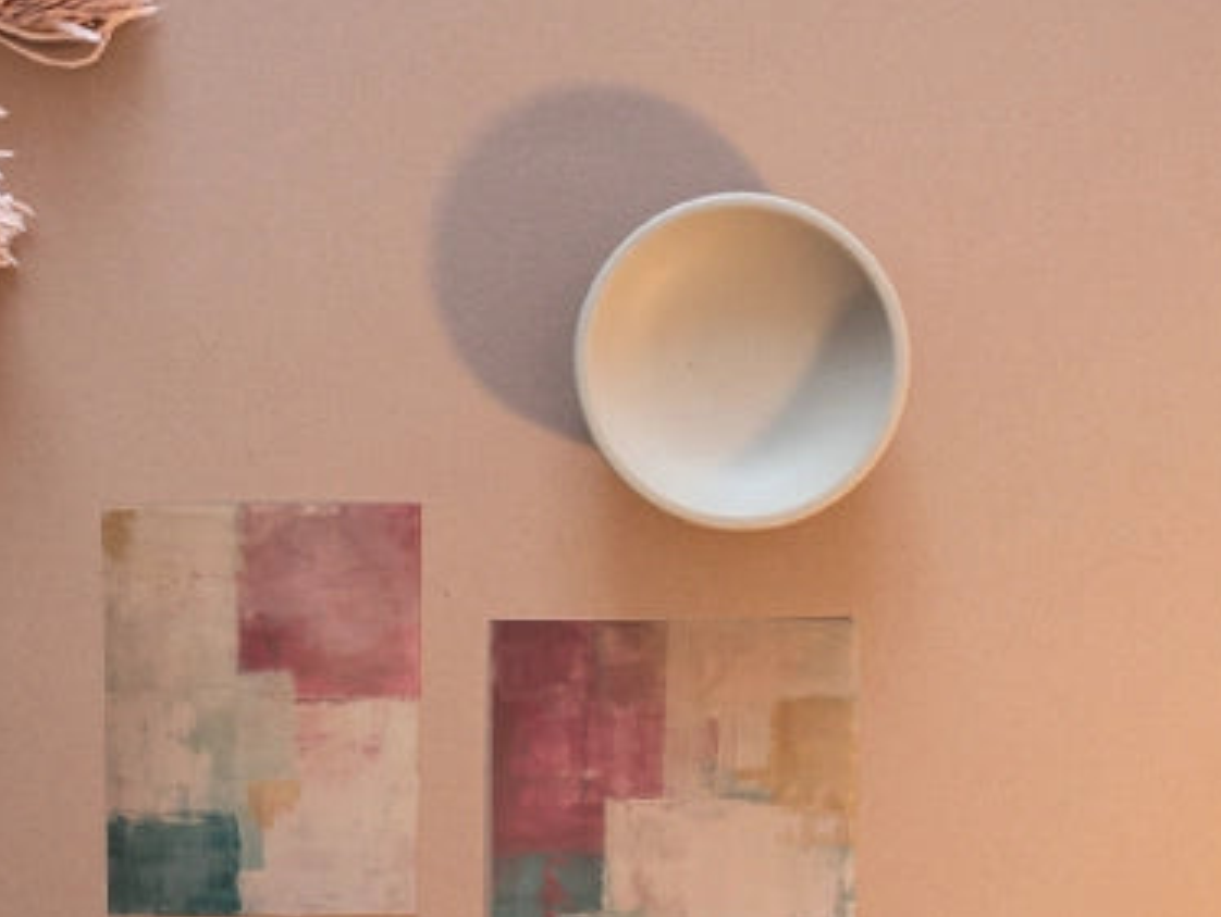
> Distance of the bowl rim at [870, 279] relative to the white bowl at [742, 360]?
About 5 cm apart.
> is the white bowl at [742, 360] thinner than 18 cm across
yep
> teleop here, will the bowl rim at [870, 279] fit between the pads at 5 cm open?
nope
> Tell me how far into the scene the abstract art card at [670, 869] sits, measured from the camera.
63 cm.
